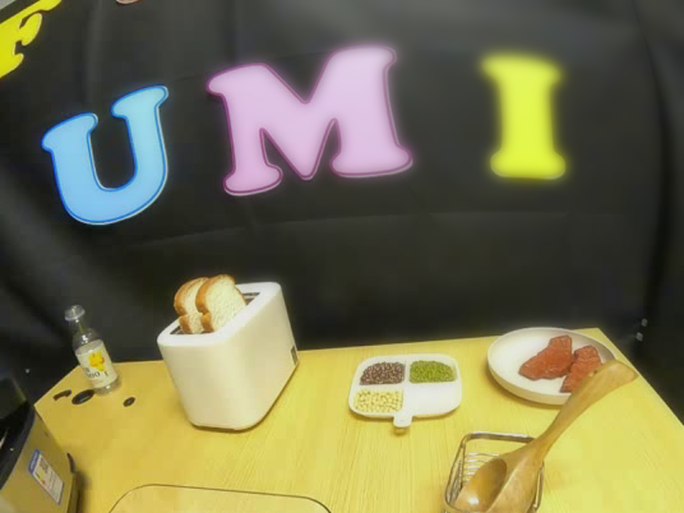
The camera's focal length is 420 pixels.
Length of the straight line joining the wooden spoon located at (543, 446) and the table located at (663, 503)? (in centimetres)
Around 20.6 centimeters, point to point.
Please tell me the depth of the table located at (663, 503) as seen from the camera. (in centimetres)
About 23.5 centimeters from the camera.
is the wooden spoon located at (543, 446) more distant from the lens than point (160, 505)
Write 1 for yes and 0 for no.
0
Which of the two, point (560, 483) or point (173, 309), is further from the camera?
That's point (173, 309).
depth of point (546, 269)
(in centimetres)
Its depth is about 78.6 centimeters.
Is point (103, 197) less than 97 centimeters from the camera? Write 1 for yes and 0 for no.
1
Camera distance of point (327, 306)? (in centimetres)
Depth: 81.0 centimeters.
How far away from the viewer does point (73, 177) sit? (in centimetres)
Close to 75.1 centimeters.
